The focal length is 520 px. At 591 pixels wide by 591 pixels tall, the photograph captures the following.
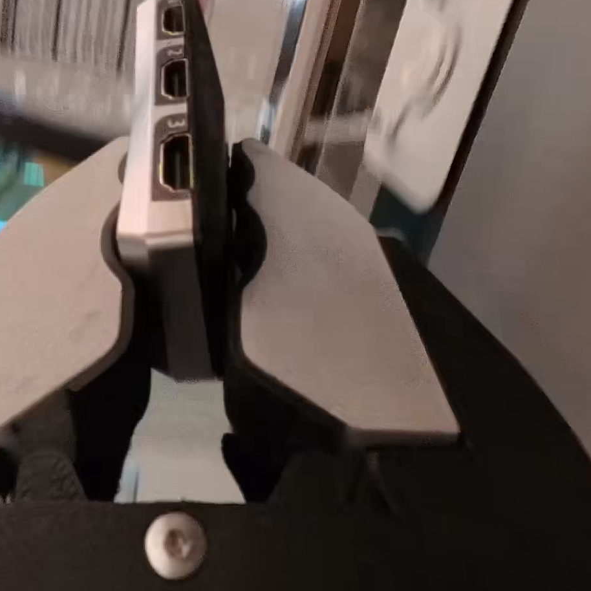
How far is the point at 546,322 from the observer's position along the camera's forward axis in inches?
13.10

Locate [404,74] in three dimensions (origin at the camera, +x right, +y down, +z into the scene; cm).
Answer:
(9.7, -20.4, 47.2)

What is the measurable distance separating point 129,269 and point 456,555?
0.180 ft

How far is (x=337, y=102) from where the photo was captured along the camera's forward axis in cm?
64.0

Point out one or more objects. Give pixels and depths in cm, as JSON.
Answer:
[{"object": "switch", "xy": [172, 152], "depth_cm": 8.8}]

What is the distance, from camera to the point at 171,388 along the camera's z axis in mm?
3349

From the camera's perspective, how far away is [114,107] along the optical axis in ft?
1.254

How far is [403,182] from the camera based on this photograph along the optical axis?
0.483 meters

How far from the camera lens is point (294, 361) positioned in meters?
0.077

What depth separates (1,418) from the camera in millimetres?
64

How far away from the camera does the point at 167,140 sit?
87 millimetres

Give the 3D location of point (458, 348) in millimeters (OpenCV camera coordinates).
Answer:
(22, 6, 83)
